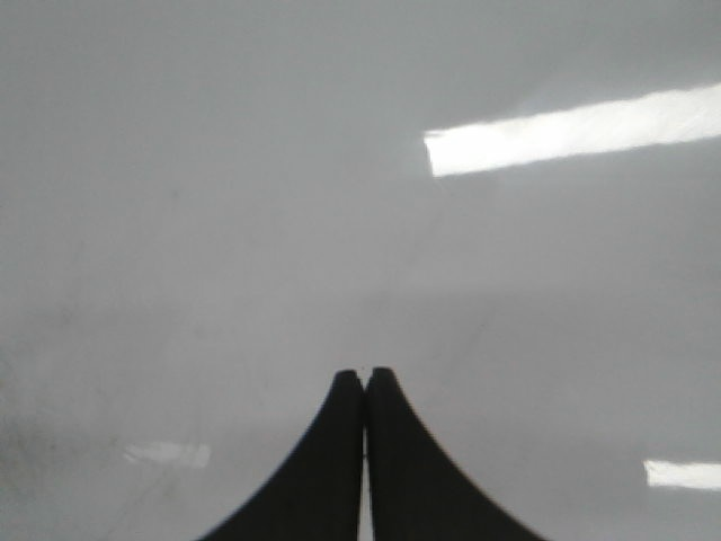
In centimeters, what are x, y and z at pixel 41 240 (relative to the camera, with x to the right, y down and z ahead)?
(-19.1, -1.1, 32.8)

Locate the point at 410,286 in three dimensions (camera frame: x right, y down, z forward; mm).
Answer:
(21, 13, 251)

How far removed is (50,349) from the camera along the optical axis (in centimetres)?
30.9

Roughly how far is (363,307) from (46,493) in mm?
196

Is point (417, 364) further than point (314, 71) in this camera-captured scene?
No

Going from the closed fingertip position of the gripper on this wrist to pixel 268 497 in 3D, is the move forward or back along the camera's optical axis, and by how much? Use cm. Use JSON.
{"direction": "back", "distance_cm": 4.7}

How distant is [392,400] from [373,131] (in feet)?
0.647

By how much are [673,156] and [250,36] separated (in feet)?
0.734

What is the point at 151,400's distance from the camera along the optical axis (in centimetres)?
28.2

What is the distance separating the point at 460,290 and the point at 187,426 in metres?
0.149

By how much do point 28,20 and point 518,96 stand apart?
33.1 centimetres

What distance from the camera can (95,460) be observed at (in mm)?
285

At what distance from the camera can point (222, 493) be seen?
26.0cm

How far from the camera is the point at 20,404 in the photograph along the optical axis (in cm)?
30.8

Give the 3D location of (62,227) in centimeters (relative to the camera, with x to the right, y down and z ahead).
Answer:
(-17.7, -1.9, 32.6)

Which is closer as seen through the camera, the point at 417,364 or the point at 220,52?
the point at 417,364

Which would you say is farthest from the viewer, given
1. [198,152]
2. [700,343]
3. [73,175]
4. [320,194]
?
[73,175]

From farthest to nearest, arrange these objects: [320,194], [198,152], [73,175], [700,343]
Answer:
[73,175]
[198,152]
[320,194]
[700,343]

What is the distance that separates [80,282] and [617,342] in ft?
0.908

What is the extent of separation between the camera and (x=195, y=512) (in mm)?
262

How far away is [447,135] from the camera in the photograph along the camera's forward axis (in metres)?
0.261

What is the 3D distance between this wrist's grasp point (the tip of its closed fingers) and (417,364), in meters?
0.128

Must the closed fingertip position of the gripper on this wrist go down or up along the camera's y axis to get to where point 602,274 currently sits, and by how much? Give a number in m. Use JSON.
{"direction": "up", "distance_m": 0.025}

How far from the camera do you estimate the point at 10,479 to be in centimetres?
29.9

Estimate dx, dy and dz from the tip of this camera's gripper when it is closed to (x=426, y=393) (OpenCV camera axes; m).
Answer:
(0.026, 0.027, 0.122)

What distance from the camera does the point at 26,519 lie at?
11.44 inches
